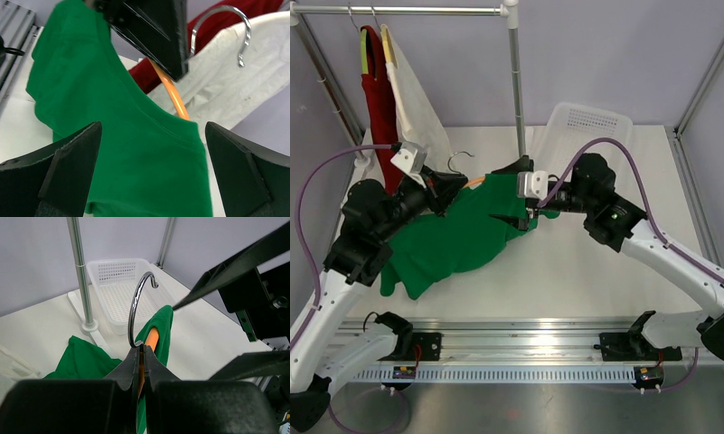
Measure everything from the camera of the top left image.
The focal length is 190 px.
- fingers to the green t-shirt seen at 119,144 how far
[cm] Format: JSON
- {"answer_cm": 9.0}
